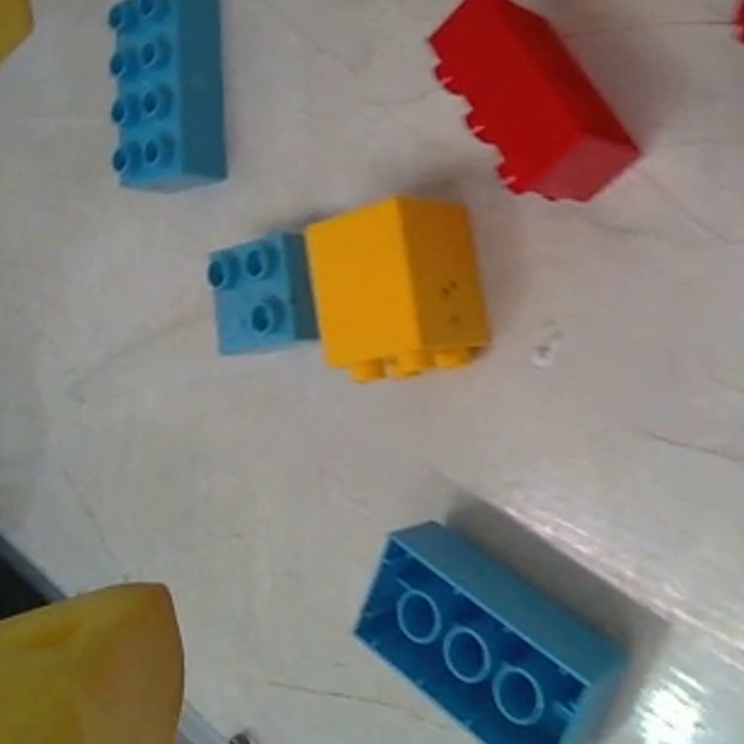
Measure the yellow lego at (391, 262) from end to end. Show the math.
Physical size ≈ 4.3 cm
Endpoints: (381, 202), (412, 374)
Size in pixels = √((412 - 381)² + (374 - 202)²) = 175 px
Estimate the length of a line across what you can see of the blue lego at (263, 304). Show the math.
Physical size ≈ 3.1 cm
Endpoints: (254, 241), (269, 346)
Size in pixels = √((269 - 254)² + (346 - 241)²) = 106 px
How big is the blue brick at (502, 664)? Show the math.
Physical size ≈ 6.6 cm
Endpoints: (375, 576), (598, 731)
Size in pixels = √((598 - 375)² + (731 - 576)²) = 272 px
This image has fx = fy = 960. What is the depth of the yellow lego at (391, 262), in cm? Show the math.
Depth = focal length × physical size / size in pixels = 960 × 4.3 / 175 = 23.6 cm
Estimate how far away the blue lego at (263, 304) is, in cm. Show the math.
Depth = focal length × physical size / size in pixels = 960 × 3.1 / 106 = 28.1 cm
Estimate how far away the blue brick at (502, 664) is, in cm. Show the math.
Depth = focal length × physical size / size in pixels = 960 × 6.6 / 272 = 23.3 cm
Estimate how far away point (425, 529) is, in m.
0.25
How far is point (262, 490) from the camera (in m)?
0.30
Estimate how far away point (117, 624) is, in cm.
8.0
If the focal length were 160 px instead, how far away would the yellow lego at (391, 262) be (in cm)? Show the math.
Depth = focal length × physical size / size in pixels = 160 × 4.3 / 175 = 3.9 cm
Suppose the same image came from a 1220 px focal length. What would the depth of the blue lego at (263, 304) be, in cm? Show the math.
Depth = focal length × physical size / size in pixels = 1220 × 3.1 / 106 = 35.7 cm
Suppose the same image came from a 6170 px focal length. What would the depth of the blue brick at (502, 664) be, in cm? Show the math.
Depth = focal length × physical size / size in pixels = 6170 × 6.6 / 272 = 149.7 cm
